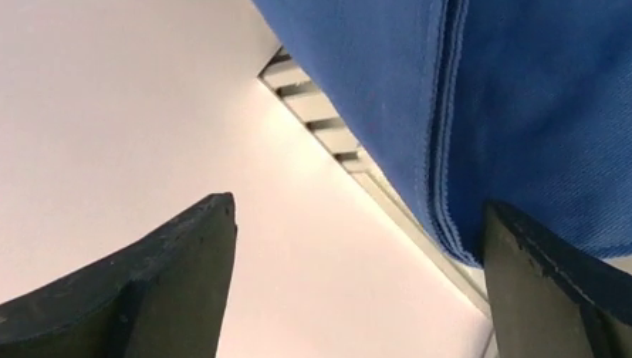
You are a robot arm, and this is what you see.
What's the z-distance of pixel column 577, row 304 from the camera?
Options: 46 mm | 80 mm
80 mm
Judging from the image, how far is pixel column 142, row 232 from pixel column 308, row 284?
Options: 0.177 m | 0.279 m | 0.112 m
0.112 m
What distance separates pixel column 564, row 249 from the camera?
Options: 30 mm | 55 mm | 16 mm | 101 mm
101 mm
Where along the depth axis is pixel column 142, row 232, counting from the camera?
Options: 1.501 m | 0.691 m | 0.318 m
0.318 m
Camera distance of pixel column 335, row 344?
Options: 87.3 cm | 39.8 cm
39.8 cm
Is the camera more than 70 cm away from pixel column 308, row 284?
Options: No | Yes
No
